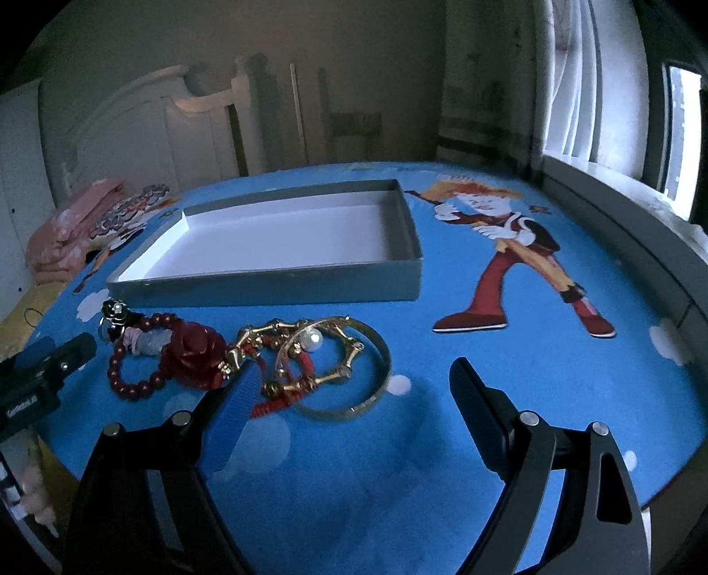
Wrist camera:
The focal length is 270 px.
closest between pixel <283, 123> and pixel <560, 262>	pixel <560, 262>
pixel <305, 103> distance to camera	80.3 centimeters
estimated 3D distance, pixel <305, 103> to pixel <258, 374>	100.9 centimeters
